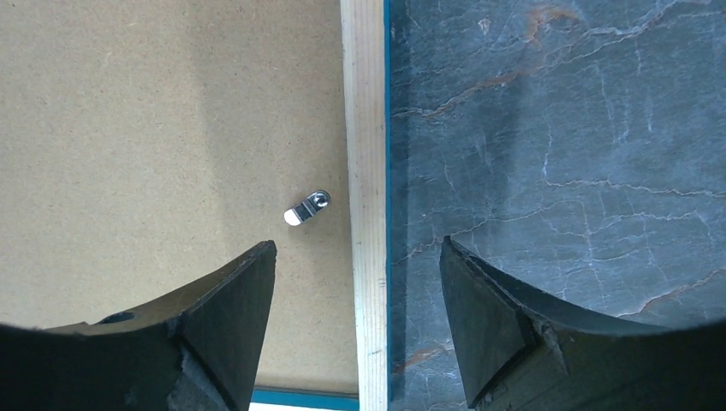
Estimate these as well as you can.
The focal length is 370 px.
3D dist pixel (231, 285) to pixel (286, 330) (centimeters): 10.2
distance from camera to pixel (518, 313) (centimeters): 7.7
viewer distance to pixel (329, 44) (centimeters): 14.0
